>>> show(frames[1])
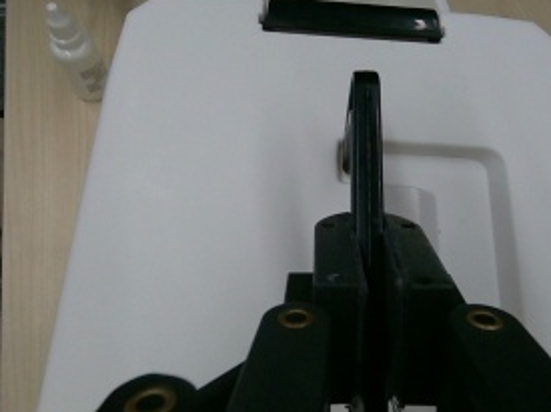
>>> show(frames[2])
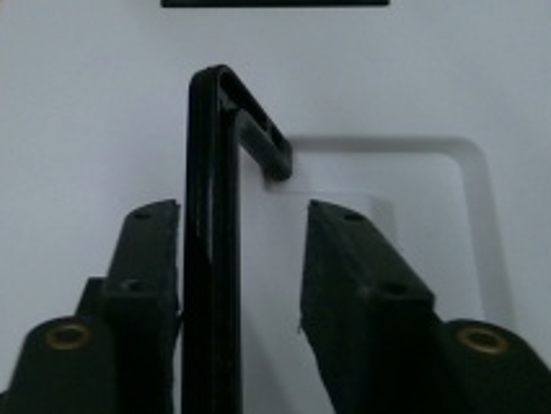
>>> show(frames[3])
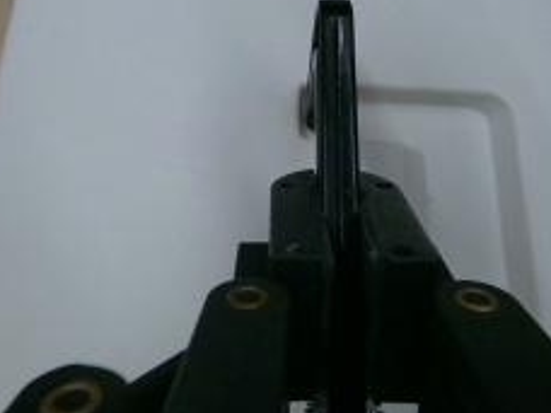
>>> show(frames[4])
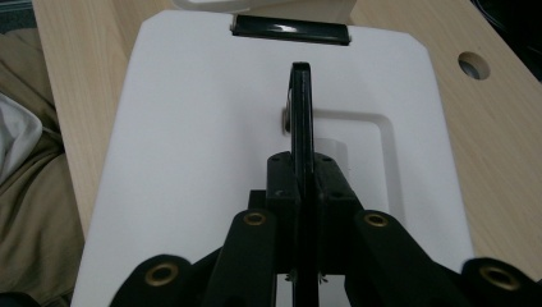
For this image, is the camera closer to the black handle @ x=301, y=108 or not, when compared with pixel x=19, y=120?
Yep.

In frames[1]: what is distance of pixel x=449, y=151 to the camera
Approx. 13.3 cm.

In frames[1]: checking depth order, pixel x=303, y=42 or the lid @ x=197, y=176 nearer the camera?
The lid @ x=197, y=176.

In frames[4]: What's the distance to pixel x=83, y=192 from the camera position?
Approx. 25.6 cm.

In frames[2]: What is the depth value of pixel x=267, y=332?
Approx. 13.1 cm.

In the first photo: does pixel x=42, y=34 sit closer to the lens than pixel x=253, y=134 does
Nope.

